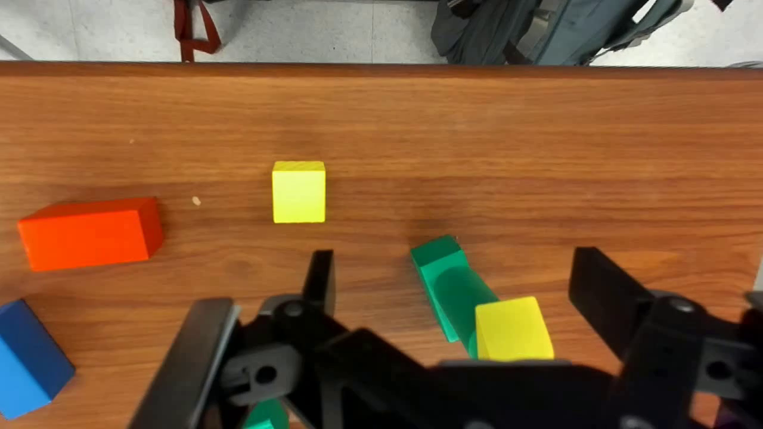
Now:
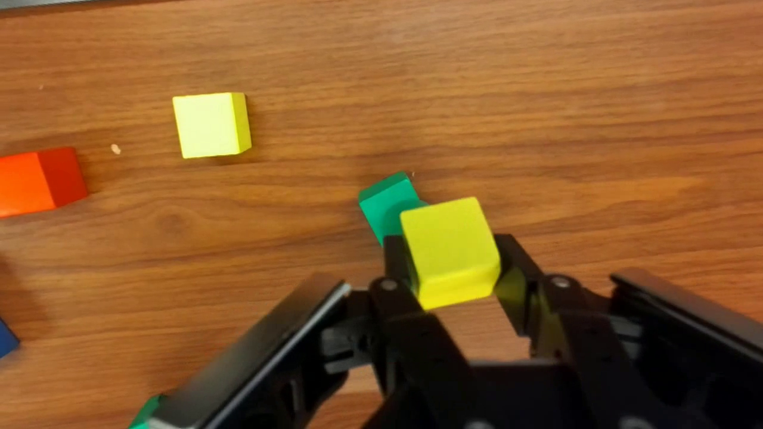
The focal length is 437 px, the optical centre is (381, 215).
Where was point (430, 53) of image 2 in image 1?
[485, 141]
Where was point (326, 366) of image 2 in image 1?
on the gripper
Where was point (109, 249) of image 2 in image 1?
[177, 288]
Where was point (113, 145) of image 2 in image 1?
[194, 198]
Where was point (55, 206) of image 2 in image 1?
[150, 258]
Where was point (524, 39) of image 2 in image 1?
[561, 136]
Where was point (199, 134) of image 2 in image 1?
[292, 204]
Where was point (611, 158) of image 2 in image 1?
[614, 234]
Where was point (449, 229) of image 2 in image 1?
[527, 319]
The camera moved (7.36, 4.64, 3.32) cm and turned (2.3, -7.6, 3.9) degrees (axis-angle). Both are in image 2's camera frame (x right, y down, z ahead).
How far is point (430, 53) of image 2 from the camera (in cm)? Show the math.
In image 1: (485, 141)
Lens distortion: small
Corrected for the turn = (485, 141) rotated by (-2.3, 7.6, -3.9) degrees = (543, 147)
Parallax in x = 543 - 430 = 113 px
Pixels from centre = 543 - 381 = 162 px
Depth = (focal length × move right - pixels from centre × move ahead) / parallax = (437 × 7.36 - 162 × 3.32) / 113 = (3216.32 - 537.84) / 113 = 2678.48 / 113 = 23.7 cm
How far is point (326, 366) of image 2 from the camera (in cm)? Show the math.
In image 1: it moves with the camera, so can't triangulate
Depth ≈ 11.7 cm
